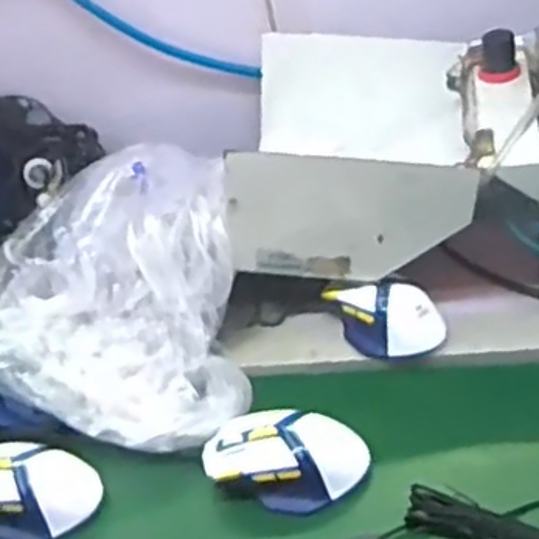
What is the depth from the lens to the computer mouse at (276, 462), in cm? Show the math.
Opposite edges: (201, 462), (372, 462)
True size parallel to the image plane ≈ 12.7 cm
Size in the image = 372 - 201 = 171 px
Focal length ≈ 880 px
Depth = focal length · true size / size in the image = 880 · 12.7 / 171 = 65.4 cm
